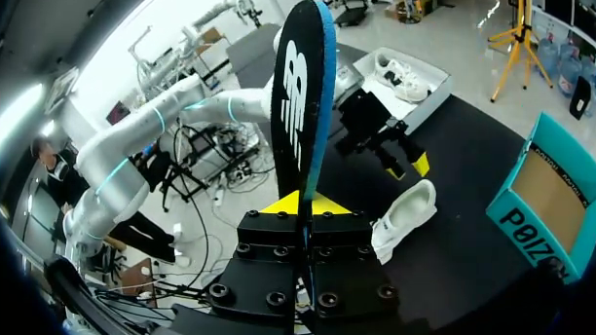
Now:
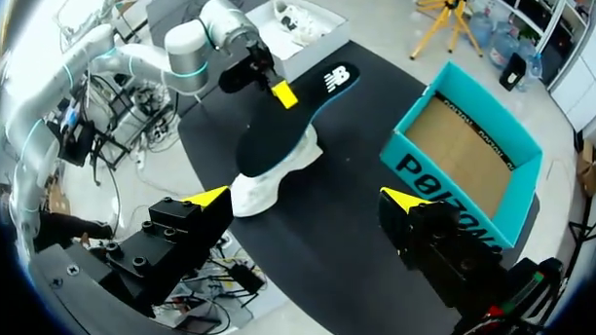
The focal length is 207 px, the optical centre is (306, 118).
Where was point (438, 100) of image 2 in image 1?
[531, 150]
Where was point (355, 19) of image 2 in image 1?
[436, 64]
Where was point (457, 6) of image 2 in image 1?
[524, 36]
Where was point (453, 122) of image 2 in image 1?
[544, 169]
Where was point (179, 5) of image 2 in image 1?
[264, 52]
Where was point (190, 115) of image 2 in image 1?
hidden
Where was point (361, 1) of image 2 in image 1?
[438, 44]
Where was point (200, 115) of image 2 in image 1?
hidden
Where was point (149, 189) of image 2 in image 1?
[224, 226]
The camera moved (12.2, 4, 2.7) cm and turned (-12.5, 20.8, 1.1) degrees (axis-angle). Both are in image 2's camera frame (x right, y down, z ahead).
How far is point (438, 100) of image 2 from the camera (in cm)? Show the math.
Same point in image 1: (531, 150)
Lens distortion: too large to triangulate
Depth: about 53.9 cm
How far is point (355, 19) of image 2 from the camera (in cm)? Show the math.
Same point in image 1: (436, 64)
Lens distortion: too large to triangulate
Depth: about 201.7 cm
